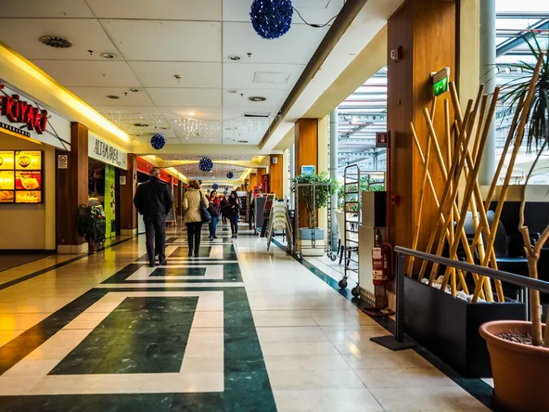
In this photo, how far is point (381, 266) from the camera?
12.6 ft

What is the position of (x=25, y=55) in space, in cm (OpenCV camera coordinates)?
(-337, -204, 571)

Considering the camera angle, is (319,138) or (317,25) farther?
(319,138)

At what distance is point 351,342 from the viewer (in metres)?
3.01

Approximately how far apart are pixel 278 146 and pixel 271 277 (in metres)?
8.73

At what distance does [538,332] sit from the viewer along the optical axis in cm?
198

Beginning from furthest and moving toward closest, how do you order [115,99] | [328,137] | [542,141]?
[328,137] > [115,99] > [542,141]

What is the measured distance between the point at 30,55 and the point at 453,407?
6.33 metres

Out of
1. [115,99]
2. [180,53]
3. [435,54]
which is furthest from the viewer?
[115,99]

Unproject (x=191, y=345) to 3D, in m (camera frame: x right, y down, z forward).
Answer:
(-0.58, 0.97, 2.93)

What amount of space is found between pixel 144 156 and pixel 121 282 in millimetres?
10988

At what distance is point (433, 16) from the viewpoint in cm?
375

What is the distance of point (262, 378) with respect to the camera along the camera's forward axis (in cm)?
239

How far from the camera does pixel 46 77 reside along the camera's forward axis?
7.14 meters

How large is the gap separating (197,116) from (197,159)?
314 inches

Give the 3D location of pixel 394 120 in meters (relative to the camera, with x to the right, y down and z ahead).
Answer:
(1.18, -0.84, 4.13)

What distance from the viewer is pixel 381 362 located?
104 inches

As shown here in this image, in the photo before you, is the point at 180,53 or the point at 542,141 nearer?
the point at 542,141

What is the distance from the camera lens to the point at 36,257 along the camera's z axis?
789 centimetres

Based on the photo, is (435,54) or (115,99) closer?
(435,54)

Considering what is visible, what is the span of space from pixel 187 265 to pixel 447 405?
508 cm

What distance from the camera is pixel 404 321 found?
10.8 ft

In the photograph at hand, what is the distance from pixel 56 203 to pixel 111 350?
667 cm
